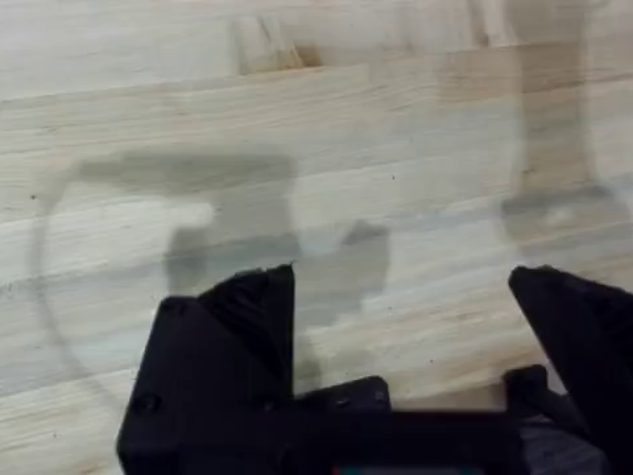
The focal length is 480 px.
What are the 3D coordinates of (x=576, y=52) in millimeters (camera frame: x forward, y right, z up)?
(484, 254, 181)

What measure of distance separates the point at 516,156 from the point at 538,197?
4.8 cm

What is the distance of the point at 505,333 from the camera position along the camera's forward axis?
49.3 cm

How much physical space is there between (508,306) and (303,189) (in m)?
0.241

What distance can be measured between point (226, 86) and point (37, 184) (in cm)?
17.0

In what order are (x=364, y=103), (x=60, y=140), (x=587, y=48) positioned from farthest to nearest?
(x=587, y=48)
(x=364, y=103)
(x=60, y=140)

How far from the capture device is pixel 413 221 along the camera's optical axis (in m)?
0.455

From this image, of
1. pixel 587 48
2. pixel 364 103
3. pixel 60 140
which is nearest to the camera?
pixel 60 140

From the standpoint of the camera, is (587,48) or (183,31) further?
(587,48)

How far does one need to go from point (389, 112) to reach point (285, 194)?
0.397 ft

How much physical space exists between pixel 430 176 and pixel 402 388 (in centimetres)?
20.6

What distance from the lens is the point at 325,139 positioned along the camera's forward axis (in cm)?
42.7

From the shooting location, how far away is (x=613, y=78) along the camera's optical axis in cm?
49.8

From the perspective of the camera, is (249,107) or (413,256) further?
(413,256)

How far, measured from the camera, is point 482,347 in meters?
0.488

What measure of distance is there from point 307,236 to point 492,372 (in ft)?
0.785

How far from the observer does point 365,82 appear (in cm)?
43.1

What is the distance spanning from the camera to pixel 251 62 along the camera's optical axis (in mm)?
404

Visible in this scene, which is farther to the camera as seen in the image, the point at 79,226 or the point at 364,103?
the point at 364,103

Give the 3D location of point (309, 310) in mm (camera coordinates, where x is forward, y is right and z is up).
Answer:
(437, -7, -67)

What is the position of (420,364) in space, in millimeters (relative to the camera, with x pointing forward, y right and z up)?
(472, 100, -124)

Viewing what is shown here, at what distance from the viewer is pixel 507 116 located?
47.1cm

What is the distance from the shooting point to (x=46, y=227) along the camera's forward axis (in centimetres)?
37.4
